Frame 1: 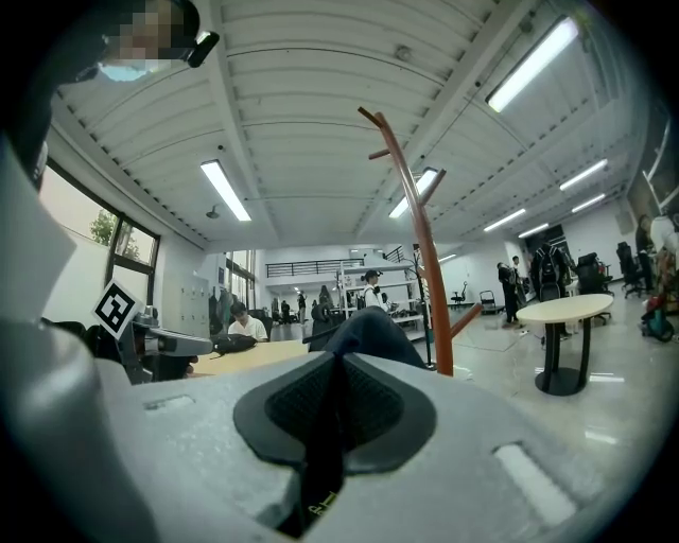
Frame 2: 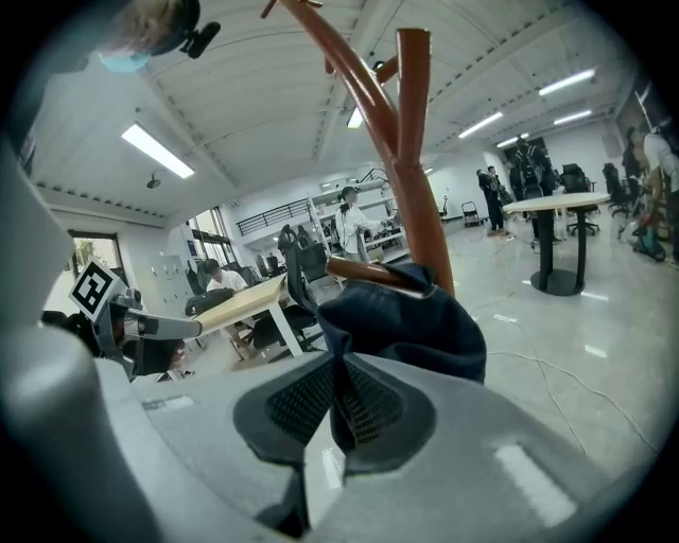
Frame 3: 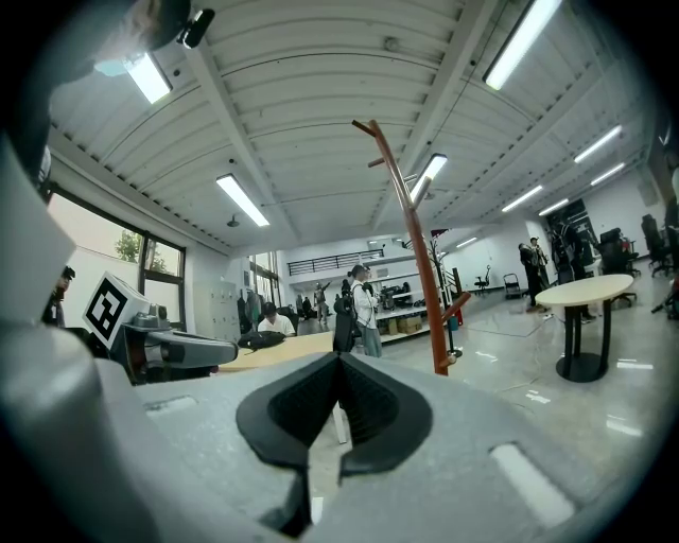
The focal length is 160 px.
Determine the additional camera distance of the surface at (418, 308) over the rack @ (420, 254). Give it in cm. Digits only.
298
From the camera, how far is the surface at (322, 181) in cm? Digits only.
220
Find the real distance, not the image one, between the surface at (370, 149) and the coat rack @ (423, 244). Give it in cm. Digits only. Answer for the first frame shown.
202
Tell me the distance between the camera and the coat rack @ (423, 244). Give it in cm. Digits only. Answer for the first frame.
30
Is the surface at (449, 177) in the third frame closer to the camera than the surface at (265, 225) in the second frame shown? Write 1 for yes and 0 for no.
1
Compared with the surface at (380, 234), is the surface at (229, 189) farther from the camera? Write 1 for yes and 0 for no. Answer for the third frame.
0
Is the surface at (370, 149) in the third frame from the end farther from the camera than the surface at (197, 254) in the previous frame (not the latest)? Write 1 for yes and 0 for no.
0
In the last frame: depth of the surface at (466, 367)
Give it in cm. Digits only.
151
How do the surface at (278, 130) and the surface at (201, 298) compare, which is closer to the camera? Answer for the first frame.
surface at (278, 130)
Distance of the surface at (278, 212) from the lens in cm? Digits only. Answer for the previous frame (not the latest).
491
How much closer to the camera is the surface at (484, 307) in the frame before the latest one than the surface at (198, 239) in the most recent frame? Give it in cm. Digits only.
149
